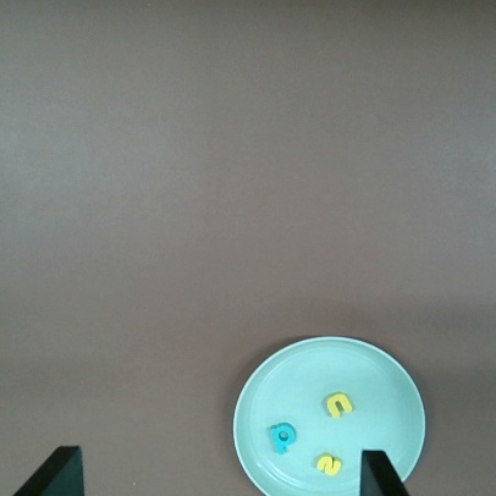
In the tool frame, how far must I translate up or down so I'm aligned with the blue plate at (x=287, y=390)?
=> down by 8.7cm
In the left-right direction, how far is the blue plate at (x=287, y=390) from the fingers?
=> right by 4.6cm
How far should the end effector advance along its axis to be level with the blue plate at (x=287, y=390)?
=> about 32.8cm
